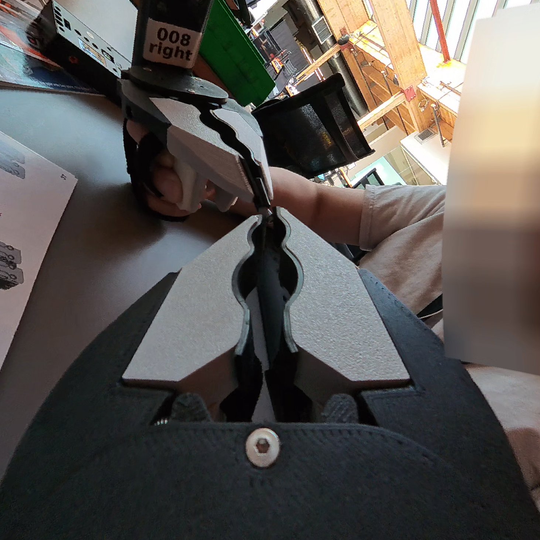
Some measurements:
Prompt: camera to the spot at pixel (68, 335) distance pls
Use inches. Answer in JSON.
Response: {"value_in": 6.3}

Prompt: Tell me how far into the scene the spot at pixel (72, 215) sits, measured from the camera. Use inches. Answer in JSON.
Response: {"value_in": 7.6}

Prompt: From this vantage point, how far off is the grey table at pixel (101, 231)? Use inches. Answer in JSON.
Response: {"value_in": 8.2}

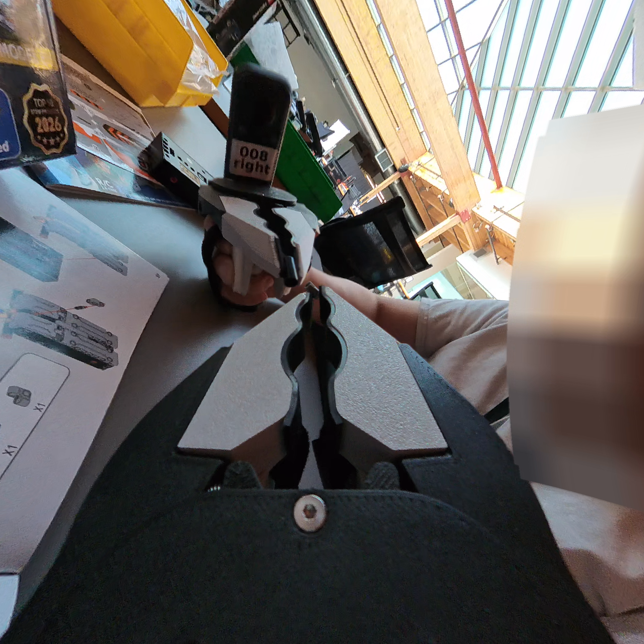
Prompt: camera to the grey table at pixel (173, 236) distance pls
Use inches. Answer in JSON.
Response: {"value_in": 10.4}

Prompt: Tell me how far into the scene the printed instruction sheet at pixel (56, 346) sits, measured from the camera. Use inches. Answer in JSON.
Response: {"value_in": 5.3}

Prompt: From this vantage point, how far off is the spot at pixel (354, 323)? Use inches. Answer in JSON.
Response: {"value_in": 4.2}

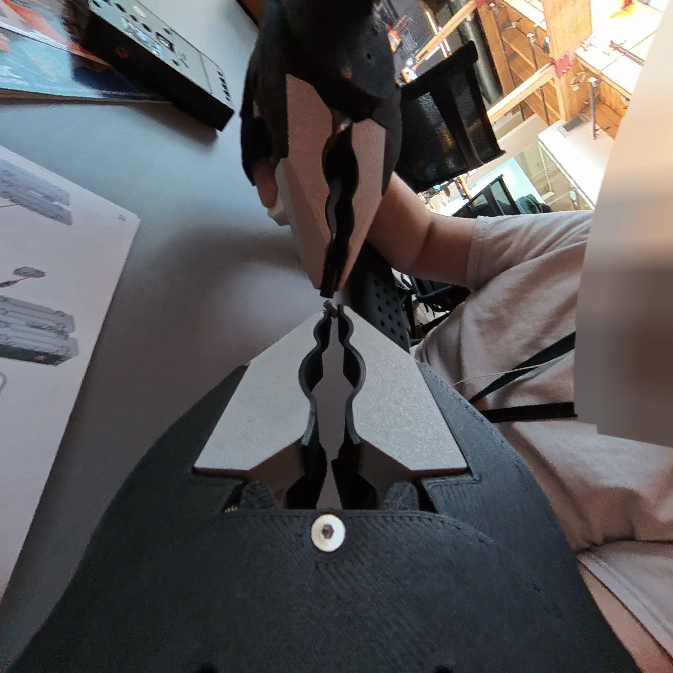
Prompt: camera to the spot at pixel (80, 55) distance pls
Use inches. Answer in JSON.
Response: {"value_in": 7.4}

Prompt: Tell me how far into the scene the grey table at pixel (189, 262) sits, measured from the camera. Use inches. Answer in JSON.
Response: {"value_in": 7.6}

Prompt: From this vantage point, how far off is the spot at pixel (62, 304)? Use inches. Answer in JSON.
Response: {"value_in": 5.1}

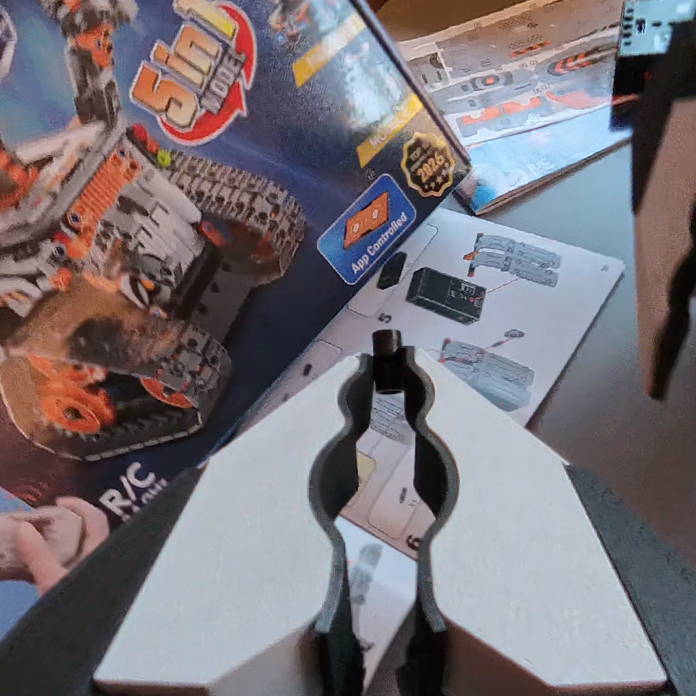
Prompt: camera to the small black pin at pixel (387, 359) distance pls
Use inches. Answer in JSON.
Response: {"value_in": 5.7}

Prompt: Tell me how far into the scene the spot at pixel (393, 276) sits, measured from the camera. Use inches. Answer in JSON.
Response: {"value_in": 13.0}

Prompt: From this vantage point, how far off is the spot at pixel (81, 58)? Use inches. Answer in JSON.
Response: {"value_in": 9.5}

